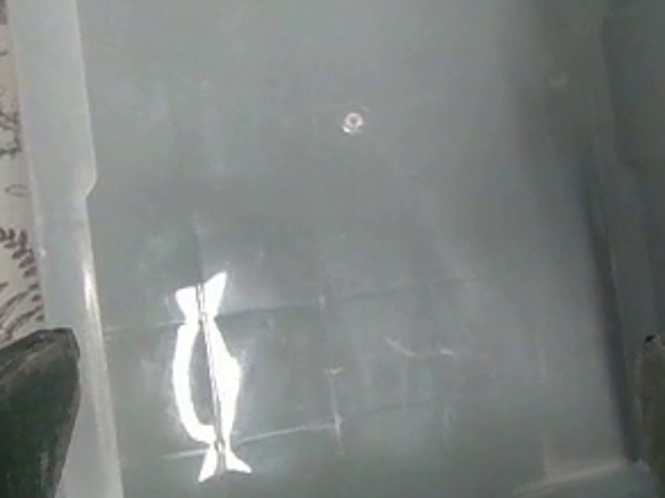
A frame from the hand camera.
viewer distance to pixel (60, 460) ... 5.8 in.
pixel (411, 453) camera depth ... 16.9 in.
pixel (28, 308) depth value ... 14.9 in.
closer to viewer pixel (112, 146) vs pixel (577, 430) ... Pixel (112, 146).
3D dist pixel (411, 453) to pixel (554, 148) ... 6.2 in.
pixel (554, 148) depth (from camera) ... 18.1 in.
